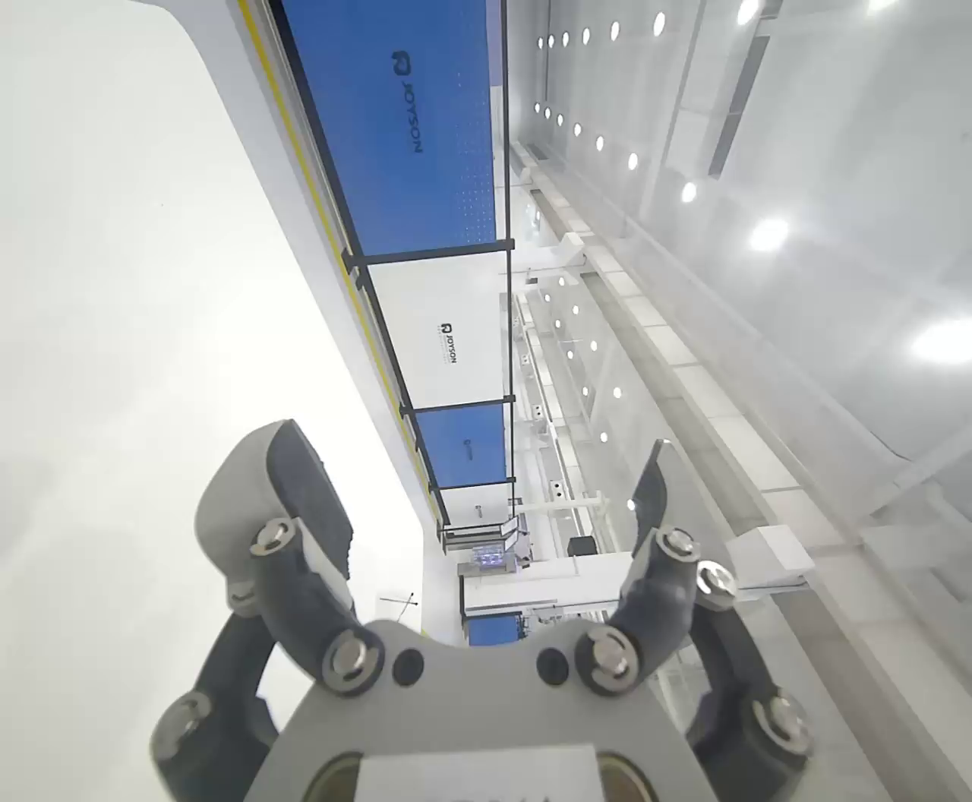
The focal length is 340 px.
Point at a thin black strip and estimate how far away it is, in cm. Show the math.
Position in the image: (497, 246)
Opposite edges: (353, 262), (514, 244)
Span in the image = sqrt((514 - 353)**2 + (262 - 244)**2) = 162 px
Real span ~ 105.4 cm
Distance = focal length * real span / span in the image = 340 * 105.4 / 162 = 221.2 cm
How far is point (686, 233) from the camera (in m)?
4.945
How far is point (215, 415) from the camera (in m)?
0.269
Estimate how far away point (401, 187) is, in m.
1.955
